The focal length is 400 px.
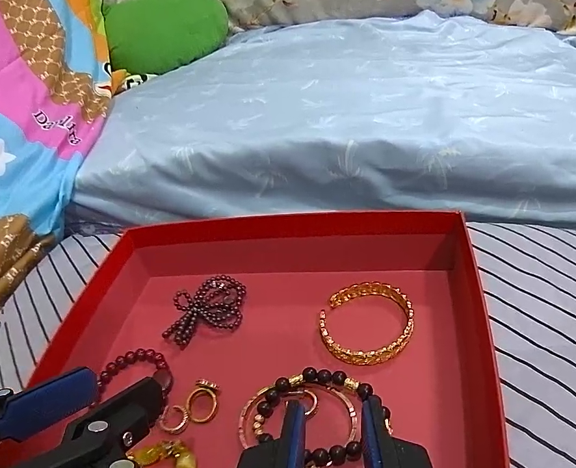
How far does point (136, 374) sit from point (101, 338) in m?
0.040

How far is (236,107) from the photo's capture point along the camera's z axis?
0.524 metres

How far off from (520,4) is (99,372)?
1200mm

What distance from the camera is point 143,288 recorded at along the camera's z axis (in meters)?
0.305

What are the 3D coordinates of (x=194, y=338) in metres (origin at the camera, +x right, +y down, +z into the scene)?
(-0.062, 0.066, 0.252)

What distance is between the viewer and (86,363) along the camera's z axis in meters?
0.232

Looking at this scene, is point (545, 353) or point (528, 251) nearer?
point (545, 353)

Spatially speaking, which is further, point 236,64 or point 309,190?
point 236,64

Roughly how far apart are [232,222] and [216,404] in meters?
0.120

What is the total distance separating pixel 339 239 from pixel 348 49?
0.604m

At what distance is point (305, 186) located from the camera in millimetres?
411

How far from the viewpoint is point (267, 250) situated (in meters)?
0.277

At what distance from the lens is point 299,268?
0.280 meters

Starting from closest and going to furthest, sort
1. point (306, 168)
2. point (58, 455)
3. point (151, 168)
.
1. point (58, 455)
2. point (306, 168)
3. point (151, 168)

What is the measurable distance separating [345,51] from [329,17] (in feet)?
1.299

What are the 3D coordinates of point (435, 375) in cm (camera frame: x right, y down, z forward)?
(7.8, 7.4, 19.5)

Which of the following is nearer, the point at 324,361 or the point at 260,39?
the point at 324,361

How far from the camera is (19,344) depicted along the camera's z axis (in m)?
0.289

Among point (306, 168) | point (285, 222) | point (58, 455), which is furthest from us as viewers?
point (306, 168)

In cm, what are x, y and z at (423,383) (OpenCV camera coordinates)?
(7.1, 7.7, 19.2)

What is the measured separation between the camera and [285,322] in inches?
9.80

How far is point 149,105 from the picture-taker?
25.59 inches

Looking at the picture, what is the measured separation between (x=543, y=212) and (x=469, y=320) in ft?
0.761
